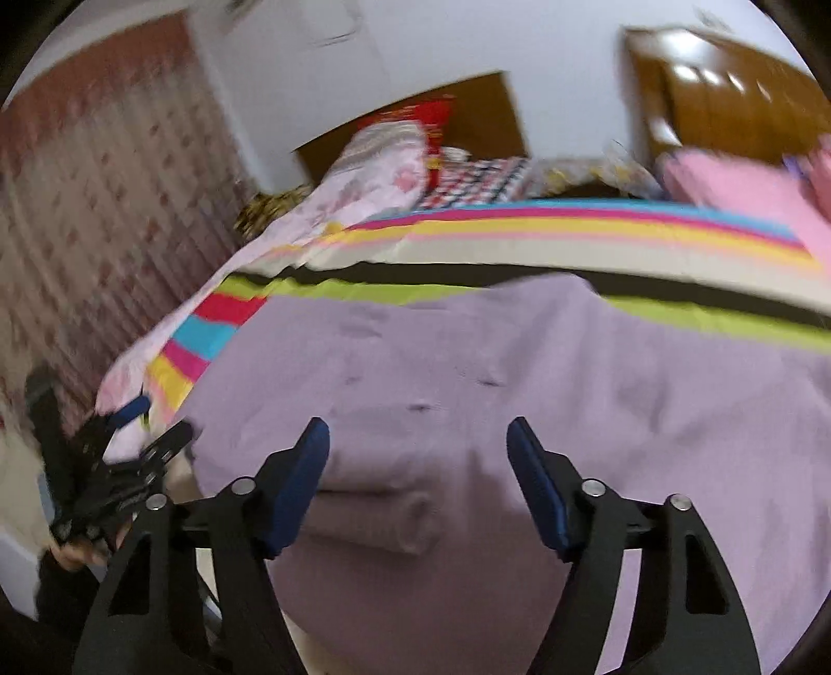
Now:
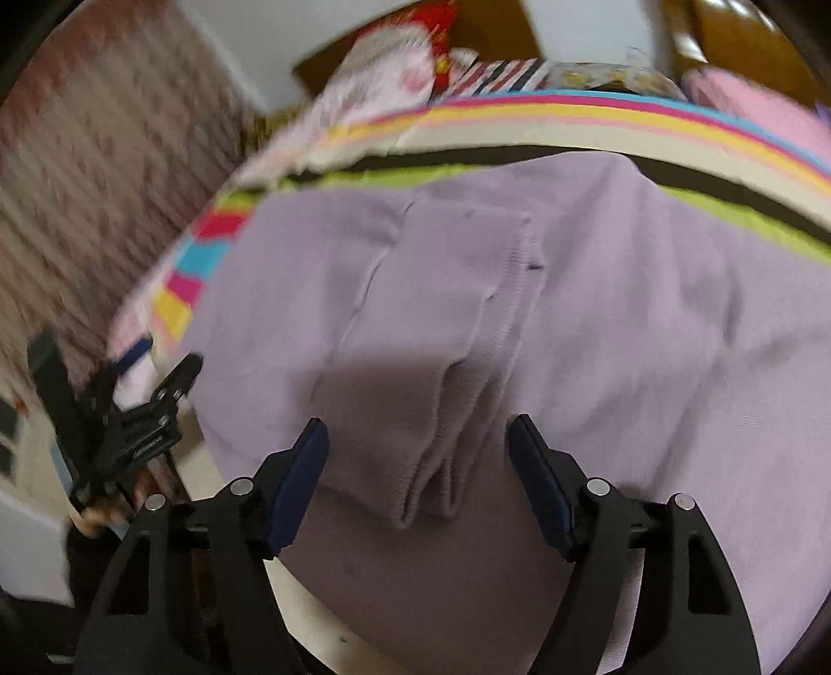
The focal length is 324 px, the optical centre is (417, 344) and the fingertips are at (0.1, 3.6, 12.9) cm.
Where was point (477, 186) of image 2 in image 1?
[453, 307]
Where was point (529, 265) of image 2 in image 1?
[486, 381]
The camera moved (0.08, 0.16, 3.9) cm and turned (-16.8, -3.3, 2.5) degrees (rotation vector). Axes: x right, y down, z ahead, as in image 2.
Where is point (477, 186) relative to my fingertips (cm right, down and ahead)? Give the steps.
Match in image 1: (453, 307)
Lens distortion: too large to triangulate
Depth by eye ≈ 17.3 cm
Right of the camera ≈ 3.6 cm
Down from the camera ≈ -9.4 cm
Offset = (right, down, depth) - fingertips = (3.6, -9.4, 17.3) - (0.1, 3.6, 12.9) = (3.5, -13.0, 4.4) cm
Between the fingers? no
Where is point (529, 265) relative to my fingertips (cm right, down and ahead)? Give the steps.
Match in image 1: (486, 381)
Lens distortion: too large to triangulate
Depth by eye ≈ 12.9 cm
Right of the camera ≈ 4.8 cm
Down from the camera ≈ -3.4 cm
Offset = (right, down, depth) - fingertips = (4.8, -3.4, 12.9) - (0.1, 3.6, 12.9) = (4.7, -7.0, 0.0) cm
Between the fingers? no
